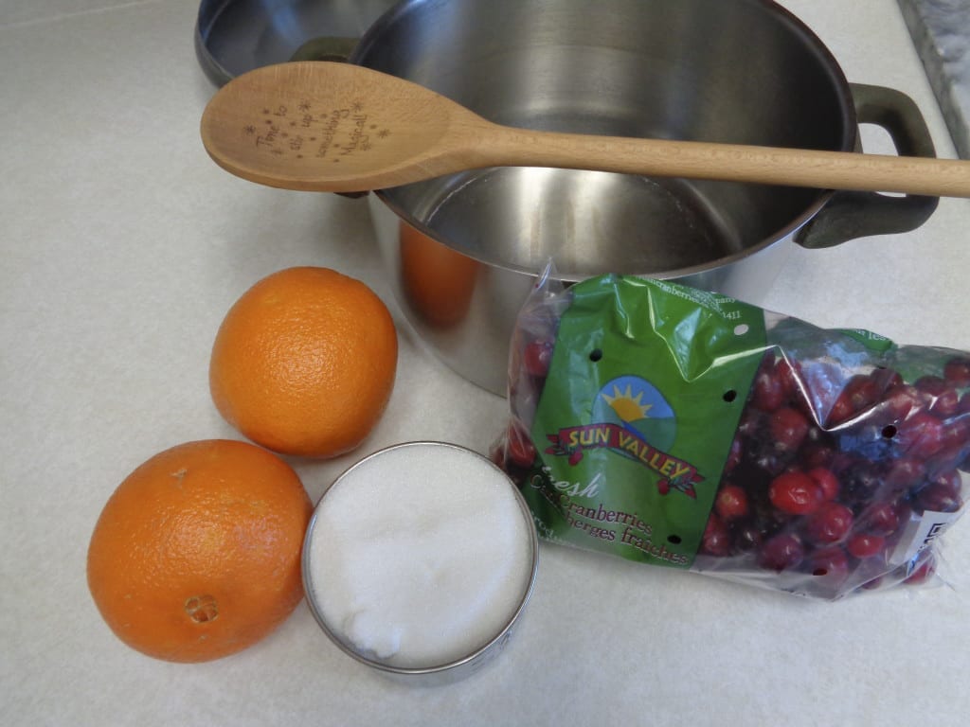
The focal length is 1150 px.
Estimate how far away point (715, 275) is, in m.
0.426
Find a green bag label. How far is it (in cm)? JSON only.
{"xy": [637, 420], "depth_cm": 41.0}
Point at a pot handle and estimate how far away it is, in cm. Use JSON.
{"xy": [876, 203], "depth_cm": 45.8}
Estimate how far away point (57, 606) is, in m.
0.469
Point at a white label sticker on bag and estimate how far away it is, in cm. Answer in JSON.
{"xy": [921, 534], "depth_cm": 41.5}
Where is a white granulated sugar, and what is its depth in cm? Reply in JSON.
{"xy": [420, 555], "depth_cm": 42.4}
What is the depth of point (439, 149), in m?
0.469
